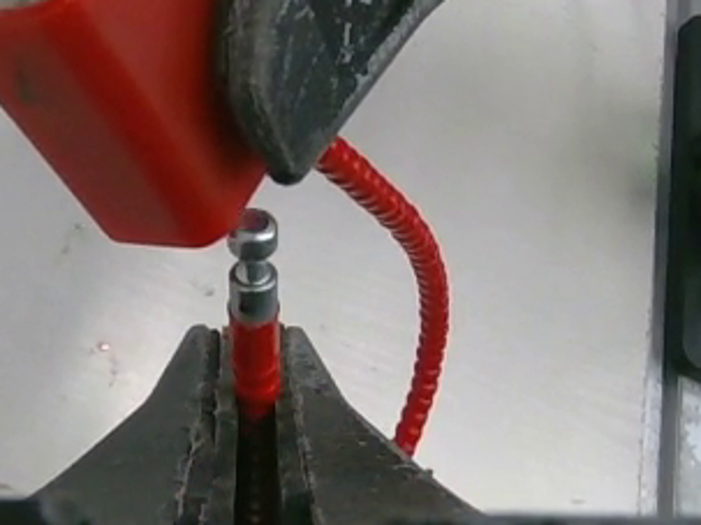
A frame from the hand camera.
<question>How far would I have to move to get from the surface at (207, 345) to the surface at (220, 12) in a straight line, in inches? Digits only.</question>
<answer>2.4</answer>
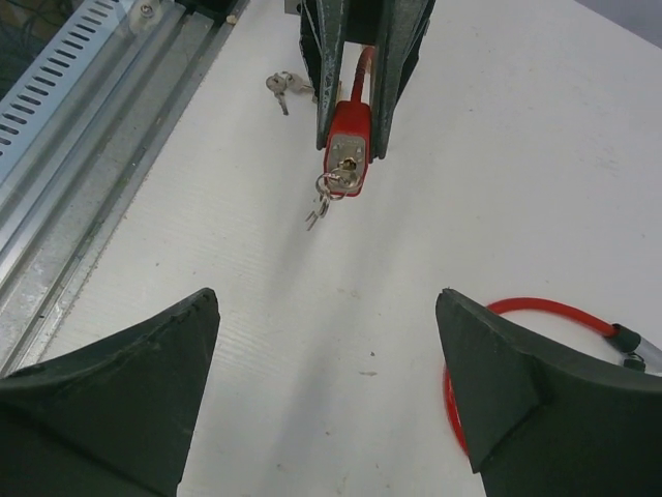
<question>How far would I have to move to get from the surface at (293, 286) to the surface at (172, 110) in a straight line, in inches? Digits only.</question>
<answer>7.7</answer>
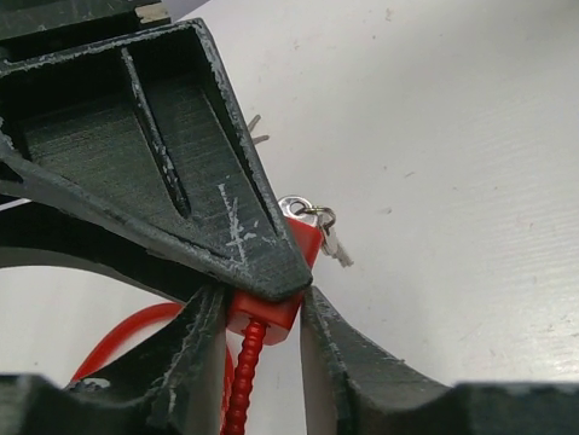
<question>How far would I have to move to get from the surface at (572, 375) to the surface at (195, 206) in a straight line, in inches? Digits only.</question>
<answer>8.0</answer>
